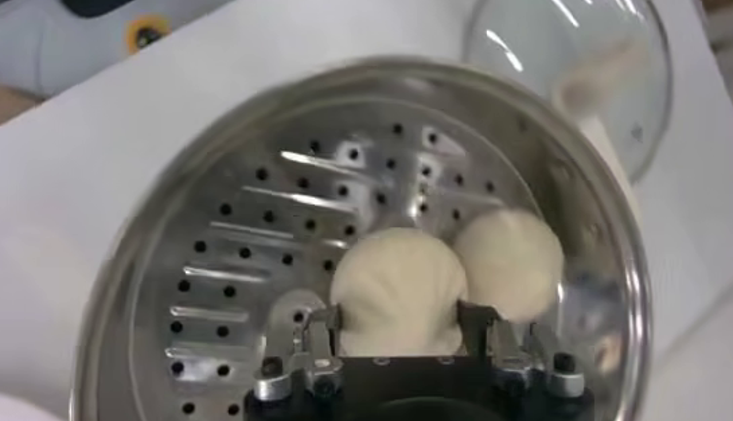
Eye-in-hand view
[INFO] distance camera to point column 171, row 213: 10 in.
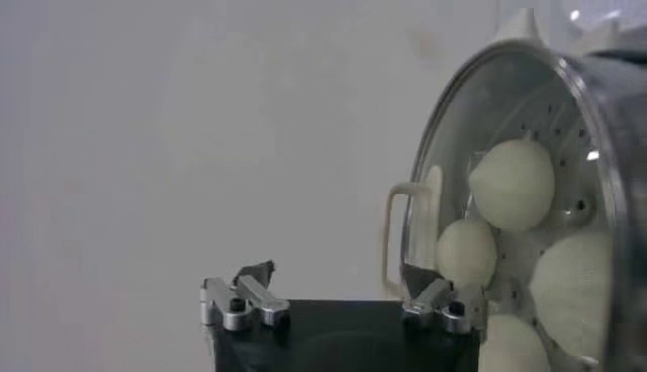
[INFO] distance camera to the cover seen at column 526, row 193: 11 in.
